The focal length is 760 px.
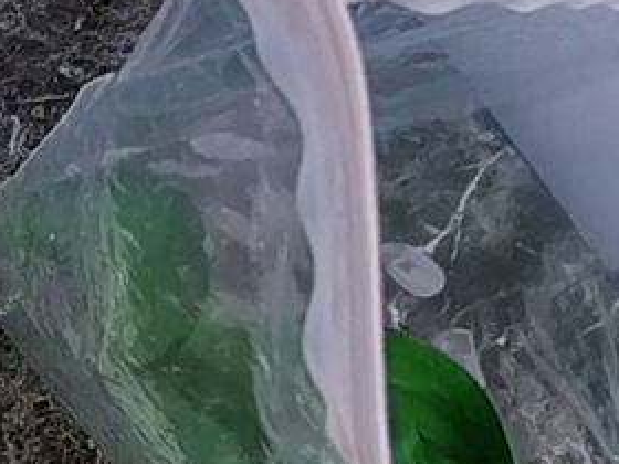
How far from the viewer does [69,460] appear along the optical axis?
13.33 inches

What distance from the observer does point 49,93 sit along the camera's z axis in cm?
41.6

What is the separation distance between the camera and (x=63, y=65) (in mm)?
429

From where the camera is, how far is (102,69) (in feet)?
1.457

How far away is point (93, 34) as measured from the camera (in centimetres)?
44.9
